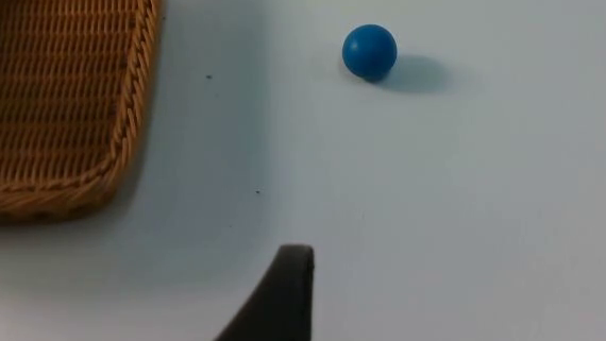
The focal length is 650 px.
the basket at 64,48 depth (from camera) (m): 0.534
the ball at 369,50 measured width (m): 0.043
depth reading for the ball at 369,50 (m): 0.500
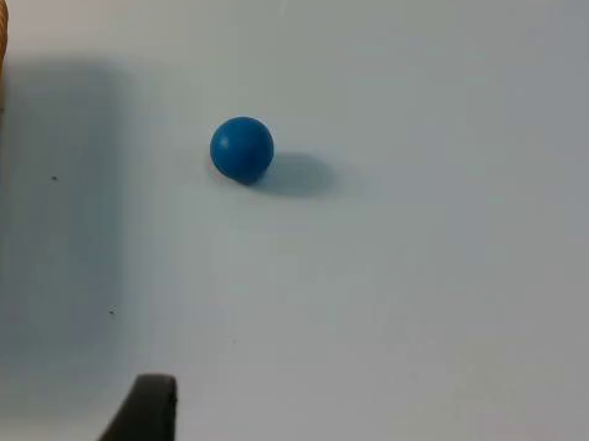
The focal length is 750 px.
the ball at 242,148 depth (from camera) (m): 0.501
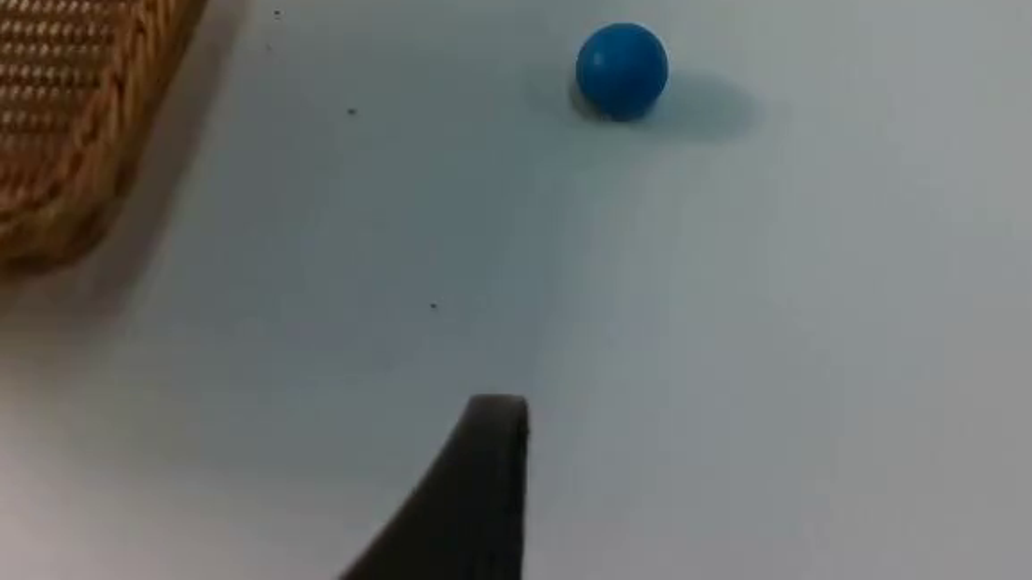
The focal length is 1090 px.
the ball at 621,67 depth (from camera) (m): 0.500
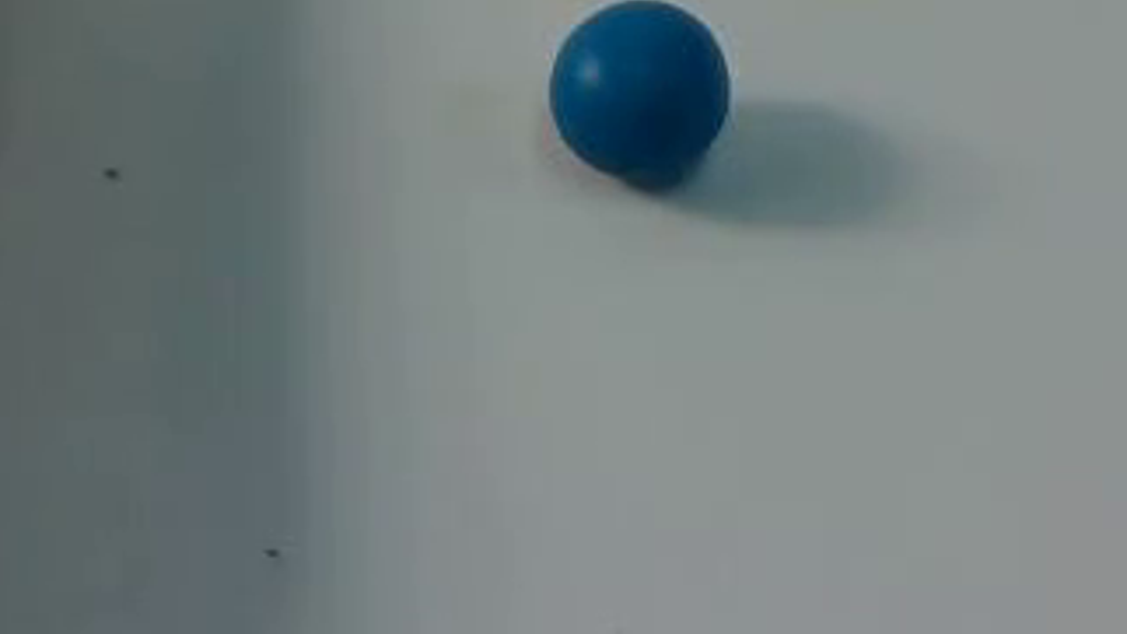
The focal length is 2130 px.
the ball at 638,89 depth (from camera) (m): 0.501
